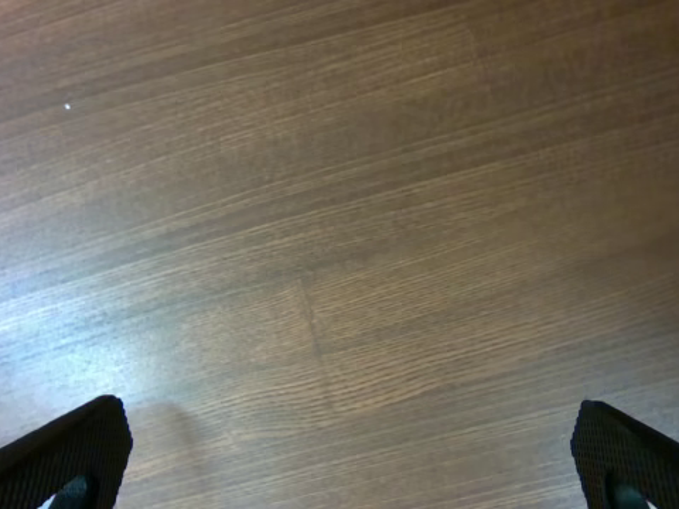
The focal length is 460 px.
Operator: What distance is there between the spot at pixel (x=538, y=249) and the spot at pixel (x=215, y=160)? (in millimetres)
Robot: 238 millimeters.
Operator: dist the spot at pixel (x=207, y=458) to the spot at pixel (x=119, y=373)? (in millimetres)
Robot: 88 millimeters.
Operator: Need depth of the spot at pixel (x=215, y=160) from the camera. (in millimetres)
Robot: 337 millimeters.
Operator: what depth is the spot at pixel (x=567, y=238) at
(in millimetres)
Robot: 311 millimeters.
